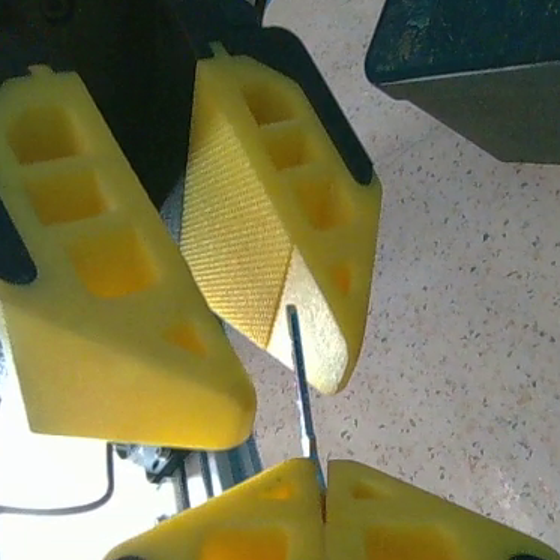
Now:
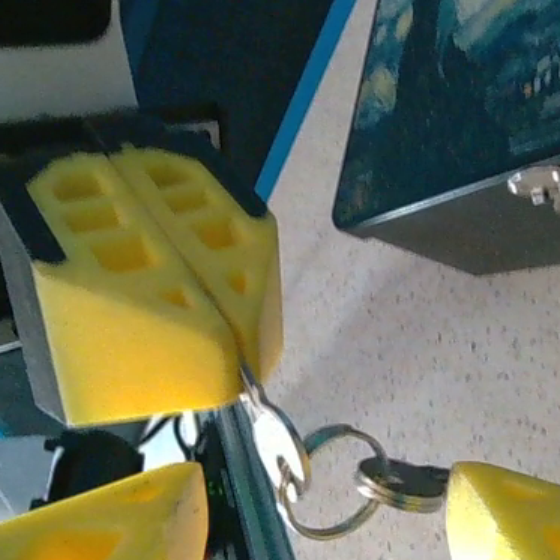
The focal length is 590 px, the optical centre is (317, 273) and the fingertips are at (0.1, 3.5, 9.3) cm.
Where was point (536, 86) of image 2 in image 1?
out of view
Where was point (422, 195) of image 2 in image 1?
[501, 61]
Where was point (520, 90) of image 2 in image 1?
out of view
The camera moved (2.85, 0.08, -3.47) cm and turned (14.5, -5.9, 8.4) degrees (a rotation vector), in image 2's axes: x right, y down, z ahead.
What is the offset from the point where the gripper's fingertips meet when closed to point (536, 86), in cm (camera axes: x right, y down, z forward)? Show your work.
Same point in image 1: out of view, so can't triangulate
Estimated depth ≈ 18.0 cm
Right of the camera = (x - centre x) · depth / focal length = (536 - 317) · 18.0 / 590 = 6.7 cm
Down from the camera = (y - centre y) · depth / focal length = (86 - 273) · 18.0 / 590 = -5.7 cm
From the fingertips = (right, down, depth) - fingertips = (6.7, -5.7, 18.0) - (0.1, 3.5, 9.3) = (6.6, -9.2, 8.7) cm
Would closing now pinch that exact spot? no
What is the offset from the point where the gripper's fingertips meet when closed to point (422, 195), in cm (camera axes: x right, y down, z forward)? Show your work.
Same point in image 1: (501, 61)
Lens distortion: small
With the camera's turn undone = (501, 61) rotated by (-14.5, 5.9, -8.4) degrees = (534, 186)
Shift in x = 534 - 422 = 112 px
Pixels from centre = 534 - 317 = 217 px
Depth = (focal length · move right - pixels from centre · move ahead) / shift = (590 · 2.85 - 217 · (-3.47)) / 112 = (1681.5 - (-752.99)) / 112 = 2434.49 / 112 = 21.7 cm
Right of the camera = (x - centre x) · depth / focal length = (422 - 317) · 21.7 / 590 = 3.9 cm
Down from the camera = (y - centre y) · depth / focal length = (195 - 273) · 21.7 / 590 = -2.9 cm
From the fingertips = (right, down, depth) - fingertips = (3.9, -2.9, 21.7) - (0.1, 3.5, 9.3) = (3.8, -6.4, 12.4) cm
Would closing now pinch that exact spot? no
